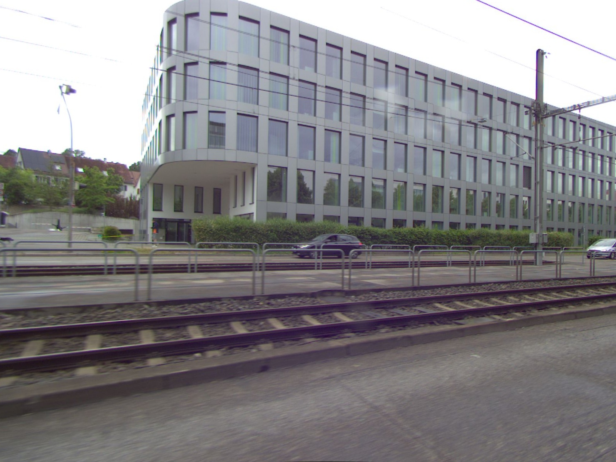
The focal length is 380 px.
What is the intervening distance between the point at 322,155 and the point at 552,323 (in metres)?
26.9

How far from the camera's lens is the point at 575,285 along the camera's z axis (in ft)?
37.5

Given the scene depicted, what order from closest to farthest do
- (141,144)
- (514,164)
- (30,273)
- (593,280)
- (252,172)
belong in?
(30,273) → (593,280) → (252,172) → (514,164) → (141,144)

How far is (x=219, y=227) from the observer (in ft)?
77.0

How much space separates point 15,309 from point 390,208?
31.8 m

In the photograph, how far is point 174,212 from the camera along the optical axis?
42.3 metres

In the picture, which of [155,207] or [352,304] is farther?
[155,207]

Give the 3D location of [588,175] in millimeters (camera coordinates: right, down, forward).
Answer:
(40204, -7628, 52046)

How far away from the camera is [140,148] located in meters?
47.6

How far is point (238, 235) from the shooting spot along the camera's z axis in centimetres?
2411

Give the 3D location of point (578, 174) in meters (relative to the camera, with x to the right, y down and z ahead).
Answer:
(38.09, -7.64, 51.29)

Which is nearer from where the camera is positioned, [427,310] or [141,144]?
[427,310]

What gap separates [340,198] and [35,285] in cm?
2585

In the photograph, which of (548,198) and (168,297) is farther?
(548,198)

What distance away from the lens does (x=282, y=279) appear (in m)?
10.3

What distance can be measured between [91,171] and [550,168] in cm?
6680

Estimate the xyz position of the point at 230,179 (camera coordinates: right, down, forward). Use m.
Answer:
(-7.19, -4.55, 35.71)

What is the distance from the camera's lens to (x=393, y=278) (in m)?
11.1

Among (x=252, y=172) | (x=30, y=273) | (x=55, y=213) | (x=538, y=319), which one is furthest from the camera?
(x=55, y=213)

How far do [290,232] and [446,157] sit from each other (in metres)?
21.6

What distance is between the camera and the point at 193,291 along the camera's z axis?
806cm

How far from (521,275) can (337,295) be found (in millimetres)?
7514

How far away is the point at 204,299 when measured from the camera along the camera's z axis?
7.39 metres
